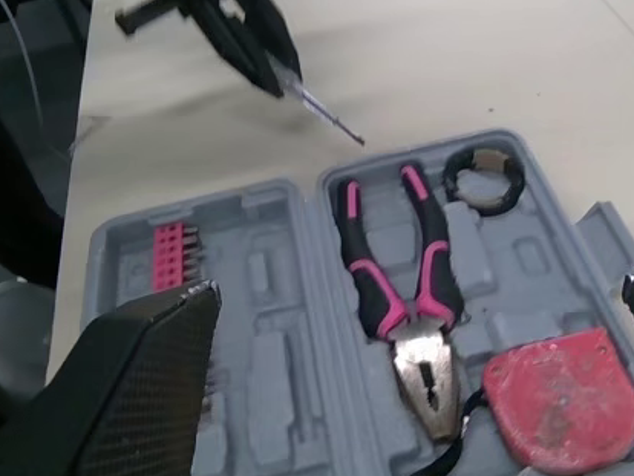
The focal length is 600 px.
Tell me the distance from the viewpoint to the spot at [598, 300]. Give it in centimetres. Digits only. 26.3
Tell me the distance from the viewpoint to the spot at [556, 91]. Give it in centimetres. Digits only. 37.8
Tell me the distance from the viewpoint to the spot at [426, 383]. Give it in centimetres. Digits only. 25.6
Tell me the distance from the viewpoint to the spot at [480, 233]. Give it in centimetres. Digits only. 30.8
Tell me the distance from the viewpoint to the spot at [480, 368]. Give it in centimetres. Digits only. 26.1
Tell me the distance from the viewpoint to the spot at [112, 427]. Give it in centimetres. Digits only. 6.3
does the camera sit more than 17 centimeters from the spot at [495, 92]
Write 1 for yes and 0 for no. 1
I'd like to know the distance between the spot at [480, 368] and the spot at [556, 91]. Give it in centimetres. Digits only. 21.0
